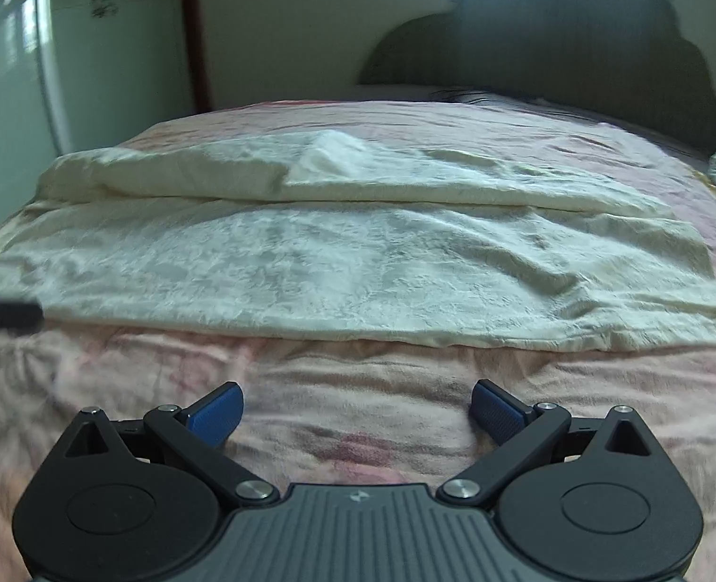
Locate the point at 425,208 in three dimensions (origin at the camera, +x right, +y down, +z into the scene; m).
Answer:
(0.051, -0.063, 0.261)

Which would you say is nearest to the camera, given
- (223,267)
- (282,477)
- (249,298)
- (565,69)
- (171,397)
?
(282,477)

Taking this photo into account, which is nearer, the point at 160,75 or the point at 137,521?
the point at 137,521

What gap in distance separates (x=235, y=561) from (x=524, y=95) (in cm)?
154.9

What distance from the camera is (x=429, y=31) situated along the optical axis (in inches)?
42.20

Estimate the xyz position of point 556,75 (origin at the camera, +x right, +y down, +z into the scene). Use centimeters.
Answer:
(79.7, -88.8, 106.6)

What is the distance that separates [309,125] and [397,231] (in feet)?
1.102

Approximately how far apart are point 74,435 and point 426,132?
484 millimetres

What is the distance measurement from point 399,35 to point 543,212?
1252mm

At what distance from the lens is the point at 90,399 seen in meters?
0.141

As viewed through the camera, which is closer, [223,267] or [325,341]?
[325,341]

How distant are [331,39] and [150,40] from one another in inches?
29.22

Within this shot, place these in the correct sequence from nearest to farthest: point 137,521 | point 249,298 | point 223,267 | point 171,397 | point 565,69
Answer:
point 137,521
point 171,397
point 249,298
point 223,267
point 565,69

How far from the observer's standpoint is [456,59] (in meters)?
1.126

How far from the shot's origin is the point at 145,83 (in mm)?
1018

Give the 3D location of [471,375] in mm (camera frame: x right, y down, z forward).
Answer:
(51, 37, 149)

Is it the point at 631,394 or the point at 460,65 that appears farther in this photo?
the point at 460,65

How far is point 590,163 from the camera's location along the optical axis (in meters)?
0.383

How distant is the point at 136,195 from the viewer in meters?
0.310

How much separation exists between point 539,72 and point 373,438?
4.989 feet

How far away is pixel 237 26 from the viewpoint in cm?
113.1

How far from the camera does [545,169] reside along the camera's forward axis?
343 mm

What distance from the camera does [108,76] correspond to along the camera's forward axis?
0.811 m
